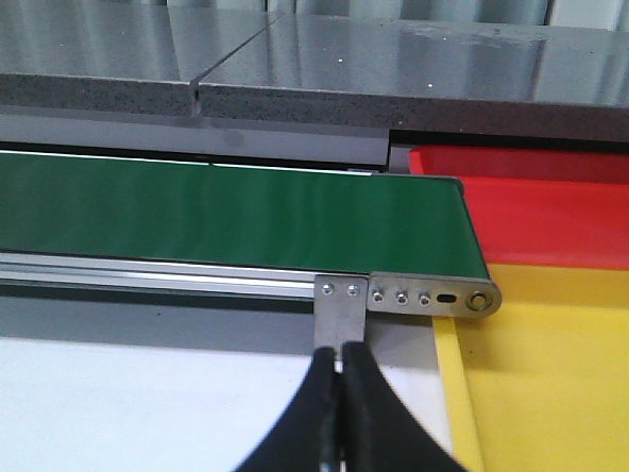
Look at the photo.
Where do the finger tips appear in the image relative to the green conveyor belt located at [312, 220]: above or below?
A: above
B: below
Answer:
B
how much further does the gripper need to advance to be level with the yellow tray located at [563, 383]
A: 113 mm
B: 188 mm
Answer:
B
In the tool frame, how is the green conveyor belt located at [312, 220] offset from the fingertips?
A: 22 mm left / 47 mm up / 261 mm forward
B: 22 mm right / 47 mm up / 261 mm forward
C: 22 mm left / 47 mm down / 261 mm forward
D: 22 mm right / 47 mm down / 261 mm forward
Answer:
C
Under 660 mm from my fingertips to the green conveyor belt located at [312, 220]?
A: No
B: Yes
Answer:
B
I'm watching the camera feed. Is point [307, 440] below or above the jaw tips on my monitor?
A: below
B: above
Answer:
A
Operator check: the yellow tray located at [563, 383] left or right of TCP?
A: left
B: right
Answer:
B
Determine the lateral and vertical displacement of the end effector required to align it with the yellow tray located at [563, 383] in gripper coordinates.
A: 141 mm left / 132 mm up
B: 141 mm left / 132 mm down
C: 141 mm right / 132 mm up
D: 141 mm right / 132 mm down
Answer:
D
